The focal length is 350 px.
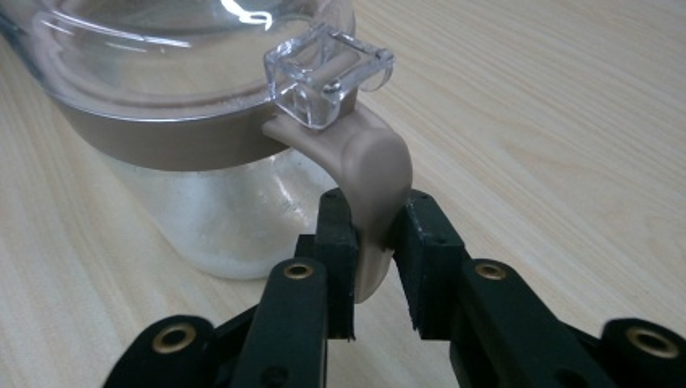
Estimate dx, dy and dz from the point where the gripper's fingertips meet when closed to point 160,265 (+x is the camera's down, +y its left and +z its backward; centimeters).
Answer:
(2.4, 8.5, -3.4)

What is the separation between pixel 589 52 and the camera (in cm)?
25.0

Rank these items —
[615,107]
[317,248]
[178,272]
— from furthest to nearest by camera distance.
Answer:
[615,107], [178,272], [317,248]

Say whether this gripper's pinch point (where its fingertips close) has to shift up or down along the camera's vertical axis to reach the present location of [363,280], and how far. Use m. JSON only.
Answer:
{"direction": "down", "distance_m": 0.018}

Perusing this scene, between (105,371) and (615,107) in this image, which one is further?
(615,107)

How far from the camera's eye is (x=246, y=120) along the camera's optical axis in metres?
0.088

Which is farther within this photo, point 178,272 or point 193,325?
point 178,272

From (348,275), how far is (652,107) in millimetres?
253

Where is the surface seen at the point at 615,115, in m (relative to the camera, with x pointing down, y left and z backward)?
(-0.048, -0.168, -0.214)

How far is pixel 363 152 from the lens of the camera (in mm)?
80

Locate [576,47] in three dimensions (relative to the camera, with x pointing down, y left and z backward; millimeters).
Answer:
(-106, -170, -253)

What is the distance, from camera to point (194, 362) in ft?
0.173

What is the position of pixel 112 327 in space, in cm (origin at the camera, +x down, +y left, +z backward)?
(5.1, 8.8, -13.3)

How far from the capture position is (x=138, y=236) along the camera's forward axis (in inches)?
6.06

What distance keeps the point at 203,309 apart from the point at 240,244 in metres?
0.029

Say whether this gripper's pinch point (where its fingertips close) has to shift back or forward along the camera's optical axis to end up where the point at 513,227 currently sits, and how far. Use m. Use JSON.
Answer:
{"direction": "forward", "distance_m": 0.054}

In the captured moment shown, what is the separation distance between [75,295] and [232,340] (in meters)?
0.114

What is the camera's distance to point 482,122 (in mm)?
205

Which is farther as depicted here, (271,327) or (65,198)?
(65,198)

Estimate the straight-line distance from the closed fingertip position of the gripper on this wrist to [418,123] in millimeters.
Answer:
106

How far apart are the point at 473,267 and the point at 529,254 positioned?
10.6 centimetres

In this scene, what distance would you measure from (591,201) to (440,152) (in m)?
0.079

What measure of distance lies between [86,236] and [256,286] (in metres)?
0.083

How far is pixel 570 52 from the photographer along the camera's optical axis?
0.249m

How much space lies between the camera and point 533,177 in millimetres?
184

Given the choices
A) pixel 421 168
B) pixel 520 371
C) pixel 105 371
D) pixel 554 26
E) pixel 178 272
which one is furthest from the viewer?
pixel 554 26

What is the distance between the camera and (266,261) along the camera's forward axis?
5.52 inches
